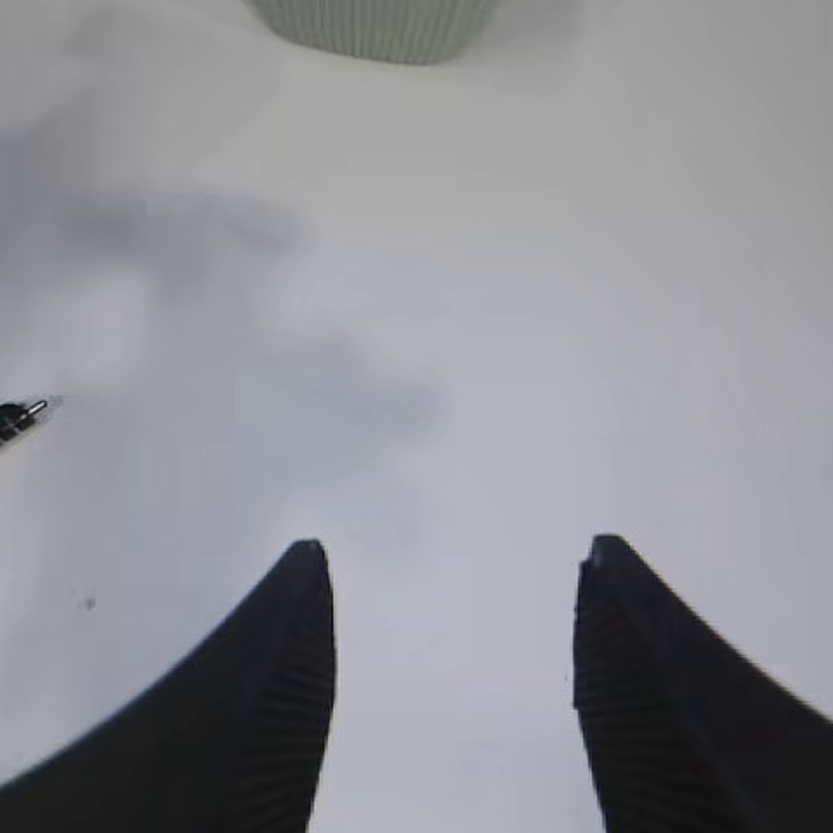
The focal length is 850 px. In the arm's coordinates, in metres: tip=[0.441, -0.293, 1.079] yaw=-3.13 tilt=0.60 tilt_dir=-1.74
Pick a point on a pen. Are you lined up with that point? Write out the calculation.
Pen: pixel (7, 420)
Going straight down, the gripper lands at: (365, 533)
Gap right in the picture ≈ -0.163 m
Gap up in the picture ≈ 0.054 m
Picture right, in the arm's axes = (cos(yaw), sin(yaw)) = (cos(-3.13), sin(-3.13)) = (-1.000, -0.012)
Picture up, in the arm's axes = (-sin(yaw), cos(yaw)) = (0.012, -1.000)
Move = gap right × picture right + gap up × picture up = -0.163 × (-1.000, -0.012) + 0.054 × (0.012, -1.000) = (0.164, -0.052) m
New position = tip + move = (0.441, -0.293) + (0.164, -0.052) = (0.605, -0.345) m
Length of the move = √(0.164² + (-0.052)²) = 0.172 m
Lined up (within 0.02 m)? 0.172 ≥ 0.02, so no
